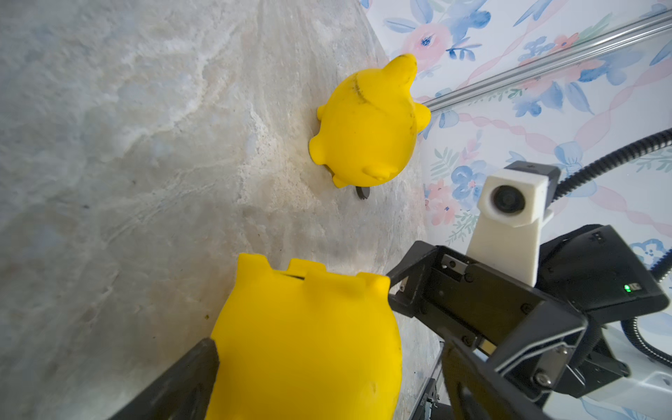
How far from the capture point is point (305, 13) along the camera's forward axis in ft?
0.895

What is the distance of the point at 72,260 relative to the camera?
9.7 centimetres

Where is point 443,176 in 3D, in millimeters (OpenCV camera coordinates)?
(367, -113, 761)

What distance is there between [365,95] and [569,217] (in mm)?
692

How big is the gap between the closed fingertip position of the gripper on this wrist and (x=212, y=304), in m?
0.087

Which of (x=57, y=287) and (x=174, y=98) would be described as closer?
(x=57, y=287)

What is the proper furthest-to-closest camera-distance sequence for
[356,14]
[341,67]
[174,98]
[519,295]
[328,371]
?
[356,14]
[341,67]
[519,295]
[174,98]
[328,371]

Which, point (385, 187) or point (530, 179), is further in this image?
point (385, 187)

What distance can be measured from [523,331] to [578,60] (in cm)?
82.3

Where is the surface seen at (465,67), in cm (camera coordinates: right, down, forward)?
(37.9, -38.5, 65.8)

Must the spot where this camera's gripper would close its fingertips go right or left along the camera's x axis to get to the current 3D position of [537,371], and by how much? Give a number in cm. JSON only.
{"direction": "right", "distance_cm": 12.8}

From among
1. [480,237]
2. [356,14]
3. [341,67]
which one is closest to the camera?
[480,237]

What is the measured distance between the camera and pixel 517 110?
670mm

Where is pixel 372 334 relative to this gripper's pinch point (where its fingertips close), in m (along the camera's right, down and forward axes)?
(0.018, -0.003, 0.004)

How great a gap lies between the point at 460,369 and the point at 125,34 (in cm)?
20.9

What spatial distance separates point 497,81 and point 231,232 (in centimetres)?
84.6

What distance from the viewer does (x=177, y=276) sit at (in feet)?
0.424

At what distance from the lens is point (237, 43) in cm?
18.4

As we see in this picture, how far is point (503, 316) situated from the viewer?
0.169 metres

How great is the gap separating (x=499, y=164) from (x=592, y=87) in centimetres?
25.1

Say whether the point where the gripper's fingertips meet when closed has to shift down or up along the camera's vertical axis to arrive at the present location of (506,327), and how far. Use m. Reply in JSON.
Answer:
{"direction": "down", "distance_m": 0.026}

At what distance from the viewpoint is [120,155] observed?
0.115 m

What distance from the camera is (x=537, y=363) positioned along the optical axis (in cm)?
14.4

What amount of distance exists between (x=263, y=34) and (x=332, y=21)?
0.171 metres

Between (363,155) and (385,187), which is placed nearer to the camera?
(363,155)

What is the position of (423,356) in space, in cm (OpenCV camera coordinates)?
(20.7, 29.7, 52.4)

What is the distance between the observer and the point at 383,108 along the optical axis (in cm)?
20.8
